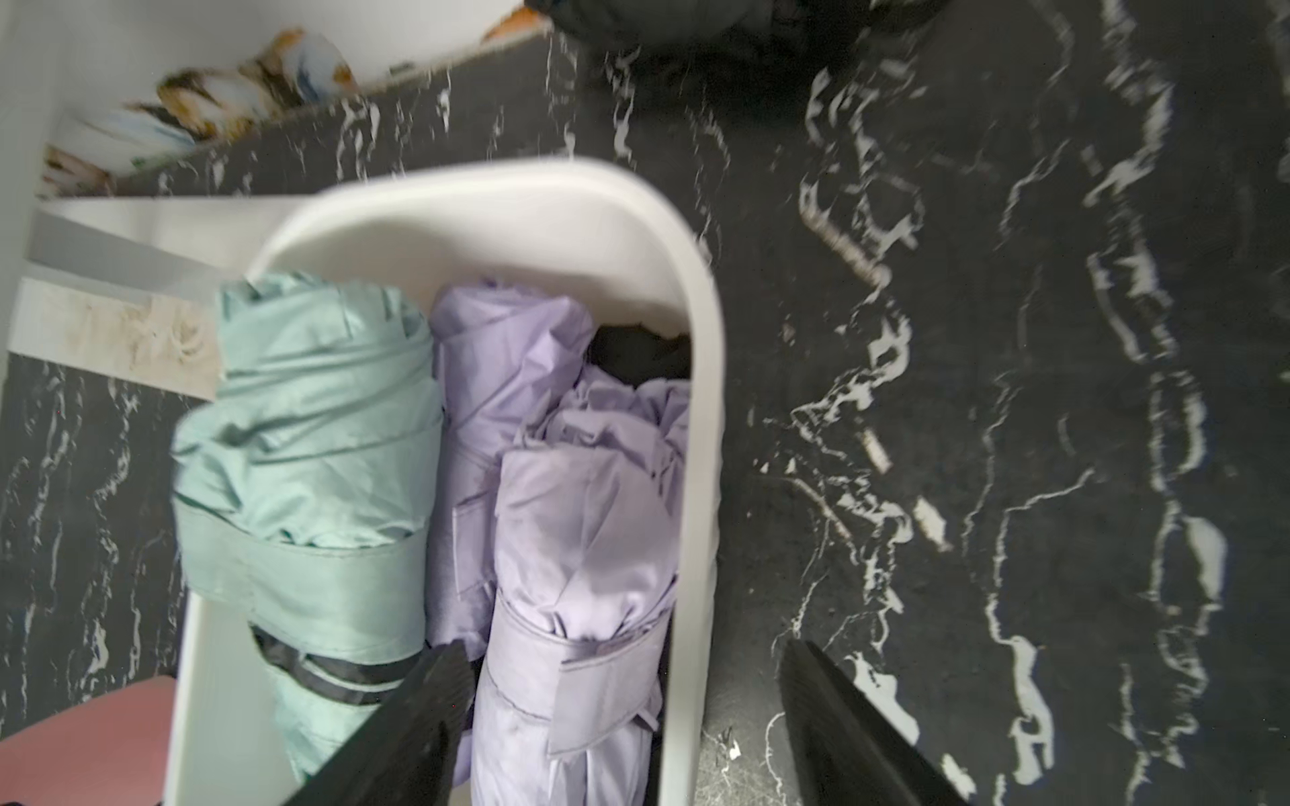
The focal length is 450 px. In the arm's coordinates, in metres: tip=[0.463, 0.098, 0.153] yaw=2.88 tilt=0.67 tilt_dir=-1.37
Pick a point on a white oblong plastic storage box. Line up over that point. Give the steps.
White oblong plastic storage box: pixel (566, 228)
Going straight down, the gripper lands at: (721, 554)
Offset right in the image ≈ -0.029 m
Offset up in the image ≈ 0.107 m
Image right, in the arm's axes = (cos(yaw), sin(yaw)) = (cos(2.88), sin(2.88)) = (-0.966, 0.259)
Image up, in the arm's axes = (-sin(yaw), cos(yaw)) = (-0.259, -0.966)
Move = offset right · image right + offset up · image up = -0.029 · (-0.966, 0.259) + 0.107 · (-0.259, -0.966) = (0.000, -0.111) m
Goal = tip + move = (0.463, 0.098) + (0.000, -0.111) = (0.463, -0.013) m
Distance to move = √(0.000² + (-0.111)²) = 0.111 m
Lined up before moving (within 0.02 m)? 0.111 ≥ 0.02, so no
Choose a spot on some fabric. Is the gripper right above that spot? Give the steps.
Fabric: pixel (306, 460)
Going straight down, the gripper lands at: (721, 554)
Offset right in the image ≈ -0.084 m
Offset up in the image ≈ 0.040 m
Image right, in the arm's axes = (cos(yaw), sin(yaw)) = (cos(2.88), sin(2.88)) = (-0.966, 0.259)
Image up, in the arm's axes = (-sin(yaw), cos(yaw)) = (-0.259, -0.966)
Move = offset right · image right + offset up · image up = -0.084 · (-0.966, 0.259) + 0.040 · (-0.259, -0.966) = (0.071, -0.060) m
Goal = tip + move = (0.463, 0.098) + (0.071, -0.060) = (0.534, 0.038) m
Distance to move = √(0.071² + (-0.060)²) = 0.093 m
Lined up (within 0.02 m)? 0.093 ≥ 0.02, so no
